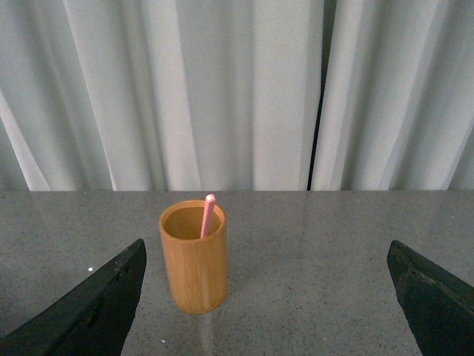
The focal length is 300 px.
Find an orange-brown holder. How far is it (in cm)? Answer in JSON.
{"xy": [195, 259], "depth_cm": 34.2}
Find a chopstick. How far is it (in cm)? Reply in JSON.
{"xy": [207, 214], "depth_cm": 28.8}
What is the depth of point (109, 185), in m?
0.693
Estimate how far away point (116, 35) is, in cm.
50.9
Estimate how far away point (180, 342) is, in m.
0.360
